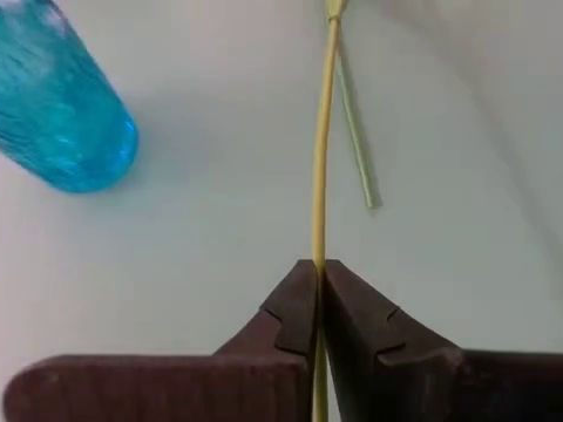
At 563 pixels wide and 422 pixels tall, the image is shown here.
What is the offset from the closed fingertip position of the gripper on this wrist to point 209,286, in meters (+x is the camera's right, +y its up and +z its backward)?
(-0.049, -0.019, -0.088)

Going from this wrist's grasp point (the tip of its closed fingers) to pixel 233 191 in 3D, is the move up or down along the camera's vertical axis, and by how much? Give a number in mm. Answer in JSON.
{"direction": "up", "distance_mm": 31}

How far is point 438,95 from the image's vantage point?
0.235 metres

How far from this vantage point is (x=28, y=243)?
0.680 ft

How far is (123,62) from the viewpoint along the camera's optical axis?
0.807 ft

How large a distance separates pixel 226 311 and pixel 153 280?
4.2 cm

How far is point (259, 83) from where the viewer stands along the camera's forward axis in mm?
239

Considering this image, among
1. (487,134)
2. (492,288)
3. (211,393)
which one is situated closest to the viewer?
(211,393)

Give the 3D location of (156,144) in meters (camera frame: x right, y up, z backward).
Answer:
(-0.074, 0.039, -0.225)

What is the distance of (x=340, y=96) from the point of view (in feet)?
0.771

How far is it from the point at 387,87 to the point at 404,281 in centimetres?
12.1

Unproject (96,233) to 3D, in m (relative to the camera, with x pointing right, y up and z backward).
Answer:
(-0.101, -0.013, -0.208)

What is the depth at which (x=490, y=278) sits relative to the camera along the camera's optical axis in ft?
0.642

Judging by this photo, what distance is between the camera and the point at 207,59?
0.246 meters

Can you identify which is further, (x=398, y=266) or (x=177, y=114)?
(x=177, y=114)

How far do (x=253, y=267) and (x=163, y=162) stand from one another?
0.270 feet

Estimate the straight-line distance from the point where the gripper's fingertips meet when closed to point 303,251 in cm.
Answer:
9.3

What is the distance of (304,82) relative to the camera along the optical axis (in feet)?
0.783

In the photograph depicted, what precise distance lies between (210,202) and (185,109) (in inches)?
2.50

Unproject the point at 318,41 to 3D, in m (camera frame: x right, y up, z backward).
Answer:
(0.024, 0.111, -0.249)

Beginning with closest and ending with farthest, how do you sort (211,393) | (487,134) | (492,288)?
1. (211,393)
2. (492,288)
3. (487,134)

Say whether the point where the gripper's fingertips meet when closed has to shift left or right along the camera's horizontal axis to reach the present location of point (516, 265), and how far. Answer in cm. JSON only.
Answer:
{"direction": "right", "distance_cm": 11.3}

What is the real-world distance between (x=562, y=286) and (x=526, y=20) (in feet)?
0.594

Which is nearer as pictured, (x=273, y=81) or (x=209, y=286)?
(x=209, y=286)

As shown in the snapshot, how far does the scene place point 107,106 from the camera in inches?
7.72

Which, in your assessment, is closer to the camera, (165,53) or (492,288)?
(492,288)

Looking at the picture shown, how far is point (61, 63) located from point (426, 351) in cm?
17.5
